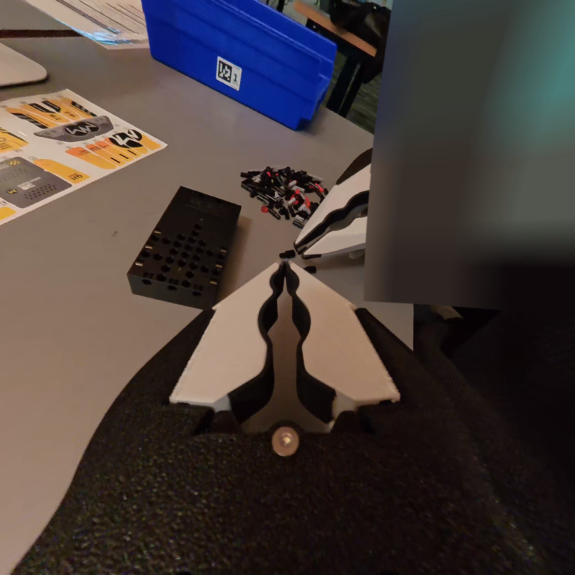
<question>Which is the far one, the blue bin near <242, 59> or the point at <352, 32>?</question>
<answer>point at <352, 32></answer>
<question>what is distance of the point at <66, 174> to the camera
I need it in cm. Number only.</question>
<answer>21.2</answer>
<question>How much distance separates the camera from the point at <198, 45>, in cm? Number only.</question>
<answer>37.0</answer>
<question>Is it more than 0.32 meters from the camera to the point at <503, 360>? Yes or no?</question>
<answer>No</answer>
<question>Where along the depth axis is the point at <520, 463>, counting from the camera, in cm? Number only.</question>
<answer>15.5</answer>
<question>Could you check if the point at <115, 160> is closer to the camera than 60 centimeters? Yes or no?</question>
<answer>Yes</answer>
